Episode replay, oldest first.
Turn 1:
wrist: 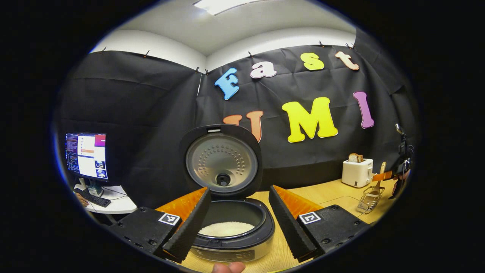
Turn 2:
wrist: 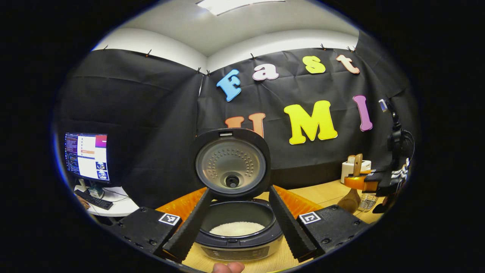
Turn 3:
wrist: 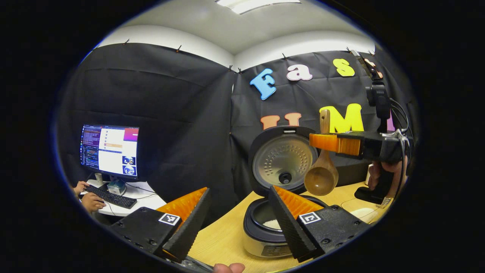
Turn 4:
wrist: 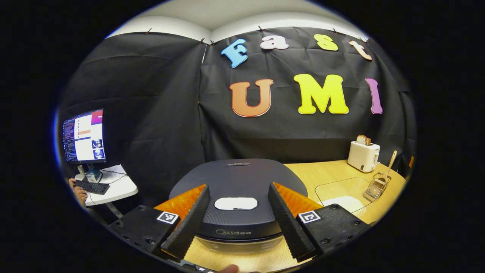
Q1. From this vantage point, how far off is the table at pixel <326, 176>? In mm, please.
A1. 446mm.

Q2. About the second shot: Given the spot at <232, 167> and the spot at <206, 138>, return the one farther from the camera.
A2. The spot at <232, 167>.

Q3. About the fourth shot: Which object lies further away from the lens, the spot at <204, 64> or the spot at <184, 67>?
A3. The spot at <204, 64>.

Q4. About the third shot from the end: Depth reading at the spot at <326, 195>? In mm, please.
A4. 438mm.

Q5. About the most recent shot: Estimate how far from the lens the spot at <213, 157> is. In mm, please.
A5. 925mm.

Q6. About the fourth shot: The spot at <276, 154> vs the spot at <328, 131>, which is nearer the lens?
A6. The spot at <328, 131>.

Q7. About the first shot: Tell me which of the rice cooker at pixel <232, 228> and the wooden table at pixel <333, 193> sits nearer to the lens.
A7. The rice cooker.

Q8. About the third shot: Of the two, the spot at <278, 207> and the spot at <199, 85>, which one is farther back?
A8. The spot at <199, 85>.

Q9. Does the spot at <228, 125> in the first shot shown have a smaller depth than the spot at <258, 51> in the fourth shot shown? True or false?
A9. True.

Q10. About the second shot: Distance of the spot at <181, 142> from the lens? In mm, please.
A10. 867mm.

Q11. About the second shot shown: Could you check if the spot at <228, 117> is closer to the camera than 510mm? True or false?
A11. False.

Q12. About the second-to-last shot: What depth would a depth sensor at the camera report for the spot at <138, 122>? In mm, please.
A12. 541mm.

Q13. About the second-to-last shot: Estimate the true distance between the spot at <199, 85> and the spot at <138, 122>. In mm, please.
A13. 574mm.

